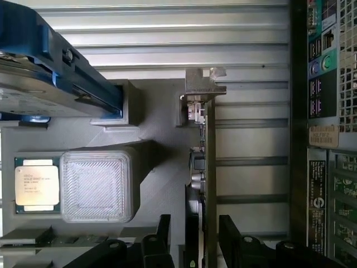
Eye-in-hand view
how far point x=43, y=166 from the square processor @ x=36, y=186
Report lengths in cm. Tell me briefly.
=> 2.0 cm
The silver hard drive @ x=33, y=78 vs the matte grey plastic tray @ x=162, y=123, which is nearer the lens? Tell me briefly.
=> It's the silver hard drive.
depth from camera for point x=253, y=176
Report lengths in cm. Tell me briefly.
=> Roughly 22.5 cm.
If I'm looking through this camera, how far away is the square processor @ x=36, y=186? Report lengths in cm. Tell me briefly.
=> Close to 20.6 cm.
Which is farther away in this picture, point x=338, y=233 or the gpu @ x=210, y=162? Tell me briefly.
=> Point x=338, y=233.
Find the real distance, not the image one, between point x=339, y=188 and the gpu @ x=210, y=162. Report lengths in cm. Tell me briefly.
=> My estimate is 13.7 cm.
